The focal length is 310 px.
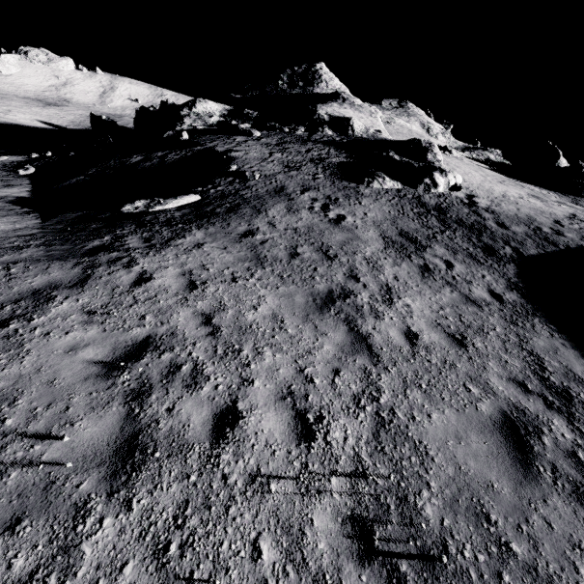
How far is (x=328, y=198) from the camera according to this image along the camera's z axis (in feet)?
47.5

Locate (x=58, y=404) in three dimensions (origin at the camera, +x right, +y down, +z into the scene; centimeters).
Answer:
(-296, 143, 385)

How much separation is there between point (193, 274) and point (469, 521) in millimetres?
6518

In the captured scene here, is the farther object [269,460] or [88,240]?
[88,240]

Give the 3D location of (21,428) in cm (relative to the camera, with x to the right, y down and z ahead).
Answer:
(-316, 159, 354)

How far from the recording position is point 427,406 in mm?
4757

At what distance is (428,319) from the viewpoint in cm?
704

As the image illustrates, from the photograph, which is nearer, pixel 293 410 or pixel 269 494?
pixel 269 494

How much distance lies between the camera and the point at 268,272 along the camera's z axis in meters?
7.95

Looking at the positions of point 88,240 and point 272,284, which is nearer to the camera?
point 272,284

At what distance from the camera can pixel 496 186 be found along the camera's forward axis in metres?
22.6

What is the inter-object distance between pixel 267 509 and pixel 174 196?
11720 mm

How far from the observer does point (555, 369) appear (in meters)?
6.08

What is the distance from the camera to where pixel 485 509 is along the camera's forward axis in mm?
3529

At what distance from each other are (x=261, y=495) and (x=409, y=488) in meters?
1.78

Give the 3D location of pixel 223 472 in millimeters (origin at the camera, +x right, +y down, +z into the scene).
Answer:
(-778, 2048, 3451)

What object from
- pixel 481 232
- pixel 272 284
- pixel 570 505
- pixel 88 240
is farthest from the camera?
pixel 481 232

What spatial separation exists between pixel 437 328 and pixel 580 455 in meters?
3.00

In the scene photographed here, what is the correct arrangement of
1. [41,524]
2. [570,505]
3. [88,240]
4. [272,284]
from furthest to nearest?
[88,240] > [272,284] > [570,505] > [41,524]

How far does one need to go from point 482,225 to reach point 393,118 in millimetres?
40294

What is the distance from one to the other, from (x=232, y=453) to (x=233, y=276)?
456 centimetres

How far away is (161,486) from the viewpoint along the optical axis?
3.22 m

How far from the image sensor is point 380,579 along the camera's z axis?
2910 mm
